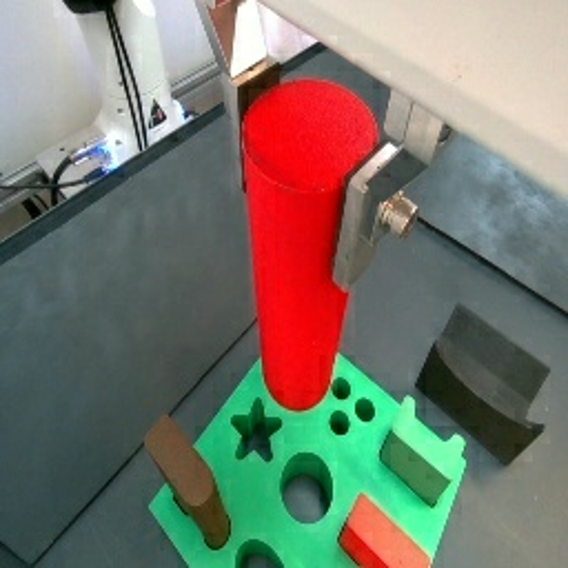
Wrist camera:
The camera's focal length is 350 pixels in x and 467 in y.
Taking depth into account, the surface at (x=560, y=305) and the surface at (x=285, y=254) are 55.6cm apart.
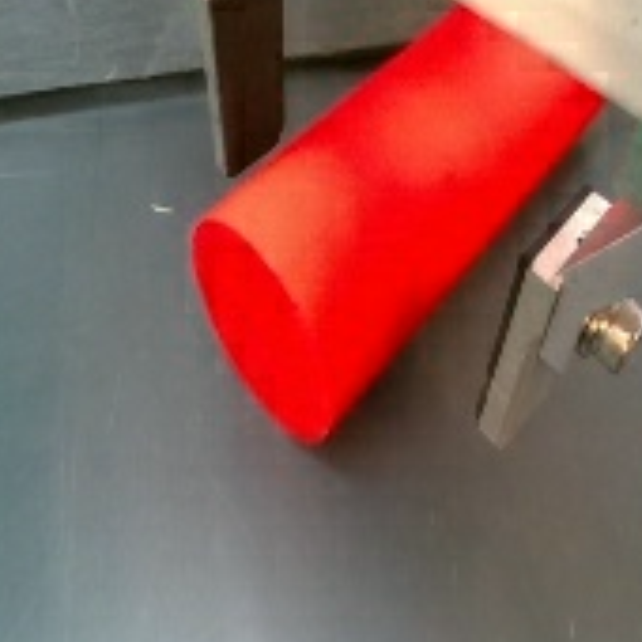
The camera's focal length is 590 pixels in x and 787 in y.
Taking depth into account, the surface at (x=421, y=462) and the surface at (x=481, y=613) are 3.3cm apart.
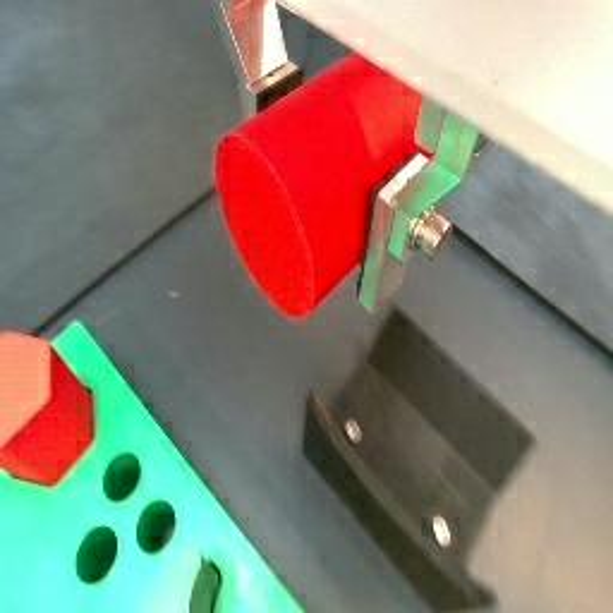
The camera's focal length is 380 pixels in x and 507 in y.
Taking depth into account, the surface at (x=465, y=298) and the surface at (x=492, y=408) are 10.4cm apart.
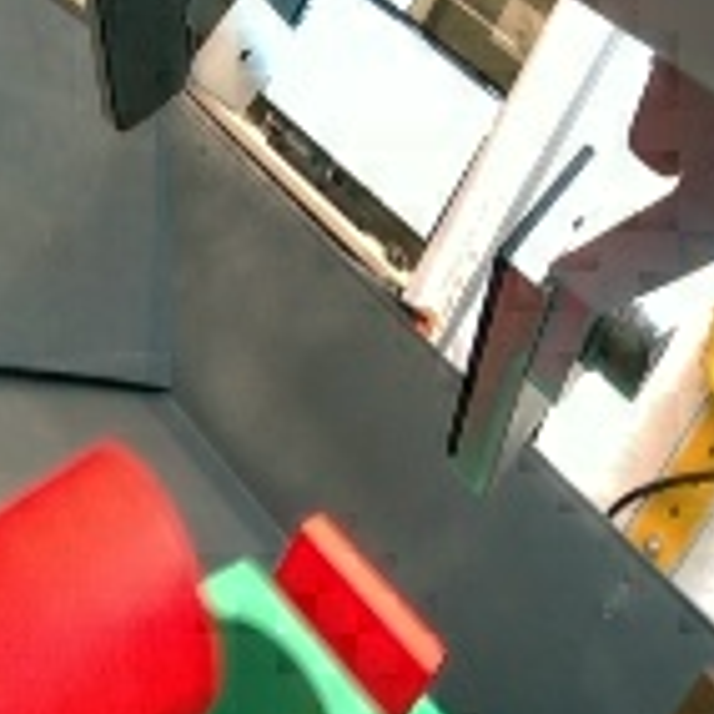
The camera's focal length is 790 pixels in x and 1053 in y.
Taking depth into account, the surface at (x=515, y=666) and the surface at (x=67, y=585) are 44.1cm apart.
